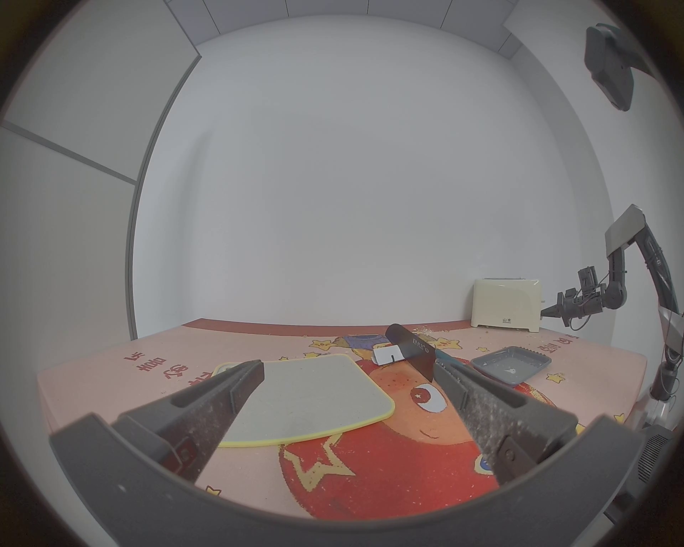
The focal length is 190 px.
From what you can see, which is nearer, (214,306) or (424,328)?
(424,328)

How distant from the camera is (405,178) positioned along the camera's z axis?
612mm

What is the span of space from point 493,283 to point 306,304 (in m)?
0.606

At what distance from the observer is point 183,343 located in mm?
357

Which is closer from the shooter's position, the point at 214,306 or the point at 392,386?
the point at 392,386

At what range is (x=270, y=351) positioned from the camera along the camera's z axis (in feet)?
1.251

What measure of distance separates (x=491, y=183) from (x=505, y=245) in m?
0.271

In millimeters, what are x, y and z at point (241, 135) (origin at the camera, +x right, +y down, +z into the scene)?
(-424, -575, 599)

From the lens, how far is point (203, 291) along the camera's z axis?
1.950ft

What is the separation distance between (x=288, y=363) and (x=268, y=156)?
0.694m

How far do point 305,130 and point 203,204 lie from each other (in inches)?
19.37

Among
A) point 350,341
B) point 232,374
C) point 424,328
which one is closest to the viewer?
point 232,374

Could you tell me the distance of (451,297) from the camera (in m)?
0.612

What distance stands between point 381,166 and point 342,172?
0.141 m

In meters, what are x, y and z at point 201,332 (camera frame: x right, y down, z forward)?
(-0.419, 0.173, 0.450)

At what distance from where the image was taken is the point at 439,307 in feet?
2.004

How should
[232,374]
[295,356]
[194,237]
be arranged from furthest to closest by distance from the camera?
[194,237] → [295,356] → [232,374]

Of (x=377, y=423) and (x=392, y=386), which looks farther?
(x=392, y=386)

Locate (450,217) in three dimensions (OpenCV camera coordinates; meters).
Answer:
(0.392, -0.209, 0.615)

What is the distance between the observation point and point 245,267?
59.8 cm

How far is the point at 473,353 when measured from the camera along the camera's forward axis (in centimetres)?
34.0

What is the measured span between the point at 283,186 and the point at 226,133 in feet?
1.362

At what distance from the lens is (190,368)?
0.257 metres
